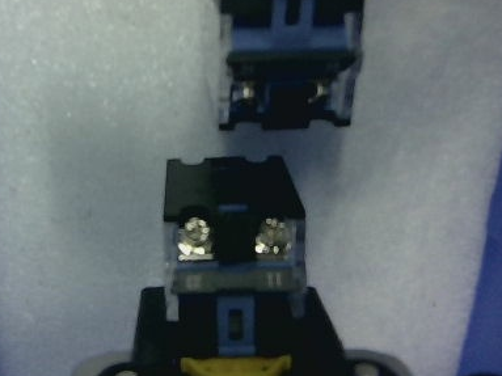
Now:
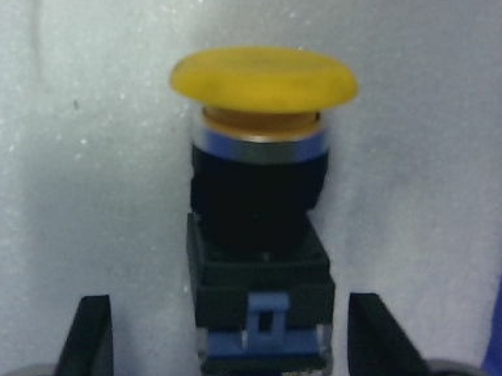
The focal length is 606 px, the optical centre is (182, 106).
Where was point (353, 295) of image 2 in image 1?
moved
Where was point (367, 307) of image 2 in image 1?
on the gripper
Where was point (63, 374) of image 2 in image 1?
on the gripper
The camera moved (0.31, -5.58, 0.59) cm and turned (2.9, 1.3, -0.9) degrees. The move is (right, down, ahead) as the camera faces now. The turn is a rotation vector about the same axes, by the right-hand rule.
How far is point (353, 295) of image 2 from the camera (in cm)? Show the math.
Match in image 1: it moved, so can't triangulate
Estimated depth ≈ 15.2 cm
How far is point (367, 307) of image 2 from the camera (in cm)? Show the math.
Match in image 1: it moves with the camera, so can't triangulate
Estimated depth ≈ 14.4 cm
